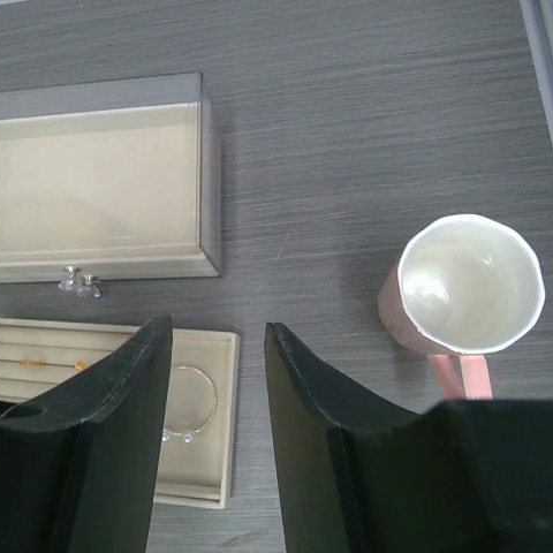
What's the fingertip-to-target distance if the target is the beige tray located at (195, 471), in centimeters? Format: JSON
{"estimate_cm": 25.6}

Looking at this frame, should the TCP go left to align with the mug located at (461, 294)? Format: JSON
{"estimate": false}

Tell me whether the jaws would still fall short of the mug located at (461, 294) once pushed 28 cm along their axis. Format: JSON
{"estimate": false}

